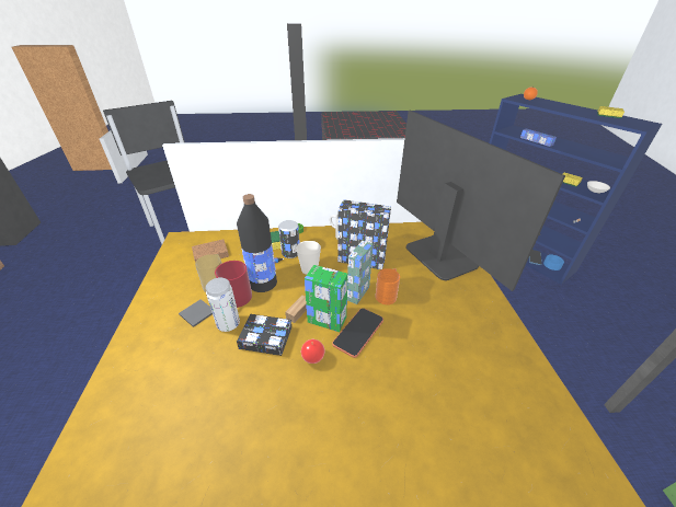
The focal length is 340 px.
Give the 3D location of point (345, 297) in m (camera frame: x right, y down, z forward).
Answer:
(0.022, 0.118, 0.910)

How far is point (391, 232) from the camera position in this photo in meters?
1.324

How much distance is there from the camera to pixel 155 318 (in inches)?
38.32

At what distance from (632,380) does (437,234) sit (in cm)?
105.4

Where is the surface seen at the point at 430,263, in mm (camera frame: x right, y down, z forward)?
(317, 34, 1161)

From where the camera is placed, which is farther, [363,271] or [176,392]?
[363,271]

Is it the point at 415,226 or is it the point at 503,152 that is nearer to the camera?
the point at 503,152

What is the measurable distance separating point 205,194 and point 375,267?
0.822m

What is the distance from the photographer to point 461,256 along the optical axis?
1191mm

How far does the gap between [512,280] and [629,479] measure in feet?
3.445

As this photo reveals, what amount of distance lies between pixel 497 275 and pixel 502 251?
80 mm

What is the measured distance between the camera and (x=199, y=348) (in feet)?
2.926

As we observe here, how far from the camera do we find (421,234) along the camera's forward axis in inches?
51.71

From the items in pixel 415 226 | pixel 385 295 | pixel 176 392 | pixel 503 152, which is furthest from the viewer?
pixel 415 226

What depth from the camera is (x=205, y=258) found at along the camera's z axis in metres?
1.047

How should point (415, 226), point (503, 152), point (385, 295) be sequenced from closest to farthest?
point (503, 152) → point (385, 295) → point (415, 226)

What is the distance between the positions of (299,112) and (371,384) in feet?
7.181

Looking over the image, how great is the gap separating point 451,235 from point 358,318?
0.426 metres

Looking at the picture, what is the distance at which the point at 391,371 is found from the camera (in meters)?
0.841

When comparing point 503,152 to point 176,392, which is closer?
point 176,392

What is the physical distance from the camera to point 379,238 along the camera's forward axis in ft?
3.514

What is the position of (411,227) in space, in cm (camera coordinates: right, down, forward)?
(29.5, -10.5, 135.5)

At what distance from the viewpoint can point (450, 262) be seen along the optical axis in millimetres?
1166
